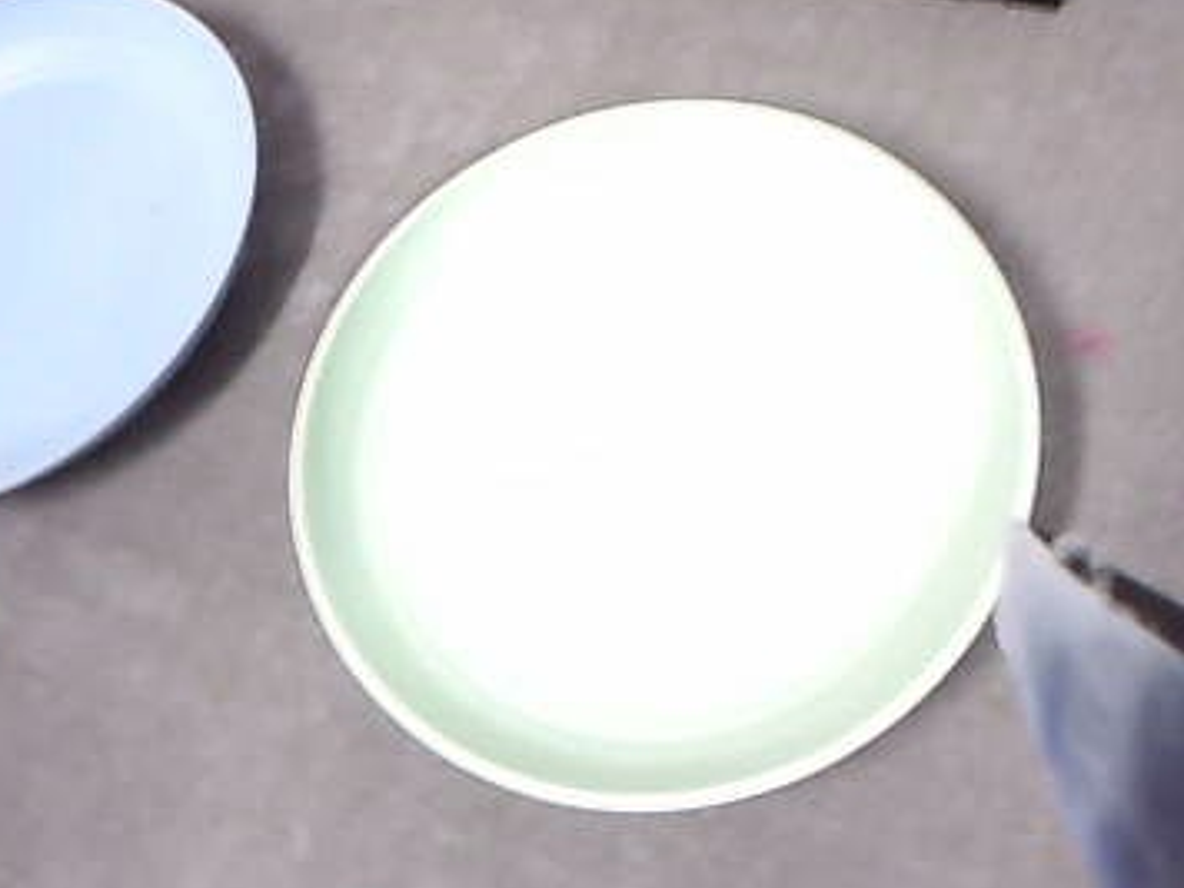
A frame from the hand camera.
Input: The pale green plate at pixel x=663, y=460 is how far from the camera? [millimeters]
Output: 418 mm.
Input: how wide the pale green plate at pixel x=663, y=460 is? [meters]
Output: 0.203 m.
